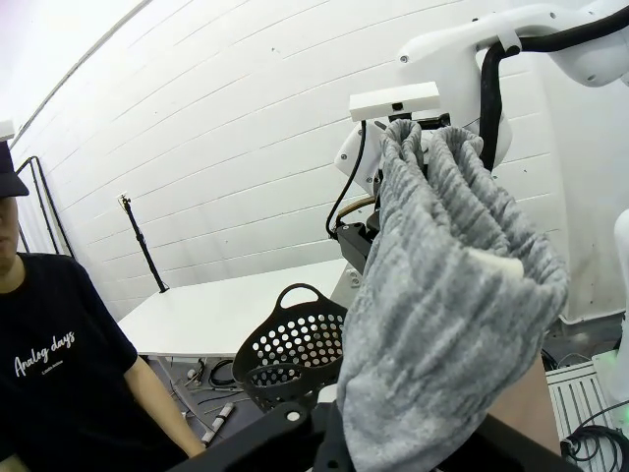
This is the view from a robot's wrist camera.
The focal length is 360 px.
Prompt: Estimate the distance from the camera to point (331, 151). (in centimeters) A rough figure will do. Answer in a sentence.
Response: The depth is 135 centimetres.

Prompt: Taking 50 centimetres as the threshold, is point (591, 232) beyond it from the camera? Yes or no?
Response: Yes.

Prompt: checking depth order, point (112, 368) or point (595, 281) nearer the camera? Answer in a sentence.
Response: Point (112, 368) is closer.

